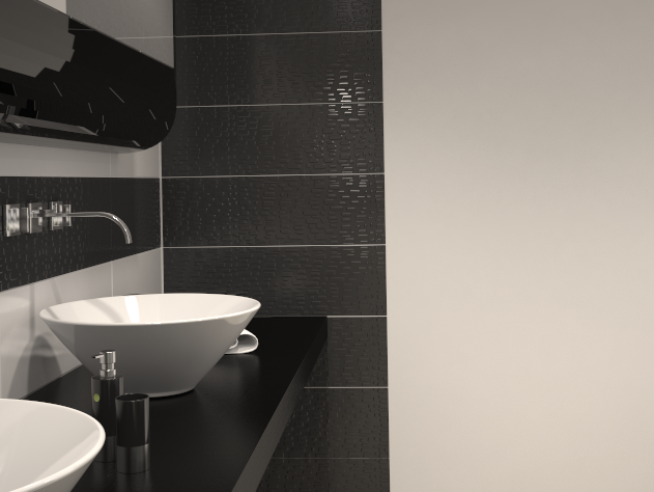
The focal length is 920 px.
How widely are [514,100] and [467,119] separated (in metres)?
0.20

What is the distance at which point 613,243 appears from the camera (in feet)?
11.6

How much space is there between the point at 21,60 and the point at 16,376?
90 centimetres

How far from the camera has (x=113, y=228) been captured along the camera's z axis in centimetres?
308

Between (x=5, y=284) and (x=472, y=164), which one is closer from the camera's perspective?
(x=5, y=284)

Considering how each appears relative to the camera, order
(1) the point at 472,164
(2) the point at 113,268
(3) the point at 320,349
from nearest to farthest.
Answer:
(2) the point at 113,268
(3) the point at 320,349
(1) the point at 472,164

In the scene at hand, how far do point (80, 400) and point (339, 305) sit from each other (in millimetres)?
1495

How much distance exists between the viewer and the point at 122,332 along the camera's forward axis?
2135 millimetres

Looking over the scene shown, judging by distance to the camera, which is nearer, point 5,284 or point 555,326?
point 5,284

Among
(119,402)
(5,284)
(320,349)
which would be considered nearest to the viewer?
(119,402)

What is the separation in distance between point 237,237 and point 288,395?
1346mm

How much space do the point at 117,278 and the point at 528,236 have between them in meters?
1.56

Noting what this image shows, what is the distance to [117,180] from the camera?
3119 millimetres

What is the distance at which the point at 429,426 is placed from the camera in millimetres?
3657

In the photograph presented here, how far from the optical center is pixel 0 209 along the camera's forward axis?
2212mm

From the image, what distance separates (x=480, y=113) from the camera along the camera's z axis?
11.7 feet

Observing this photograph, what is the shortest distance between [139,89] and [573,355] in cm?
202

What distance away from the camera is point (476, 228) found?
3587mm

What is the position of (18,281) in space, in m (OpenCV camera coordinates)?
(-0.77, 0.09, 2.32)

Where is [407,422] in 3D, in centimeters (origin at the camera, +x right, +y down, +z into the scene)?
(32, 69, 366)

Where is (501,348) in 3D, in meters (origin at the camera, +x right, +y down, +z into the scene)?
(0.68, 0.40, 3.61)

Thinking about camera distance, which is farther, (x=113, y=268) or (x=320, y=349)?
(x=320, y=349)

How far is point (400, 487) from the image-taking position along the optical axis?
3684 millimetres
